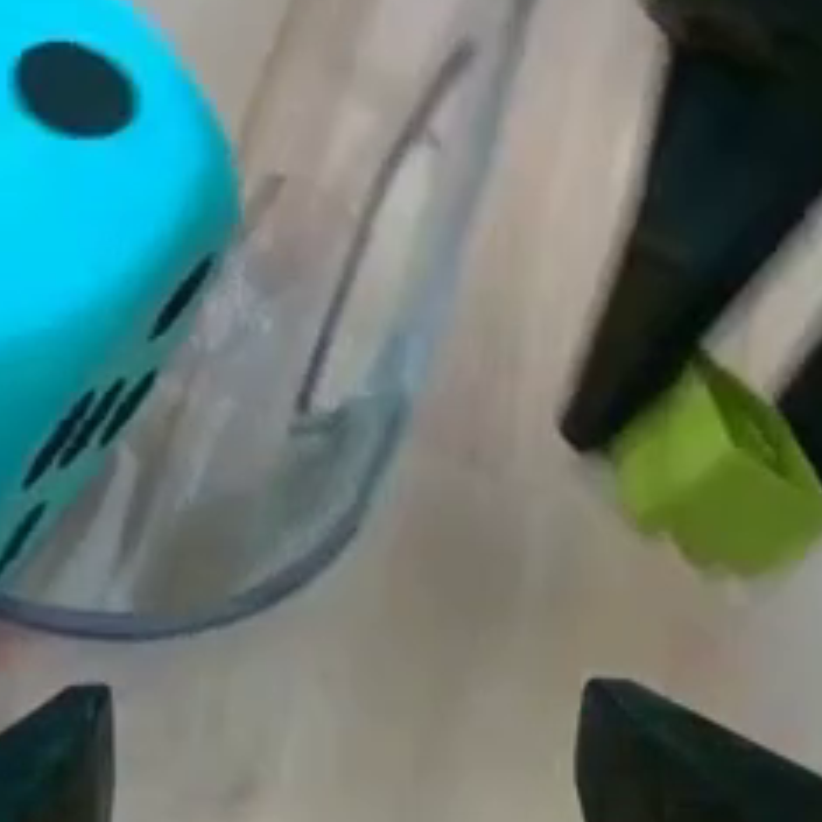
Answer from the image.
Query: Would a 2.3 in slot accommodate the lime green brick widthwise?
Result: Yes
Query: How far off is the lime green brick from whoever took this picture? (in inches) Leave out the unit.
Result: 7.3
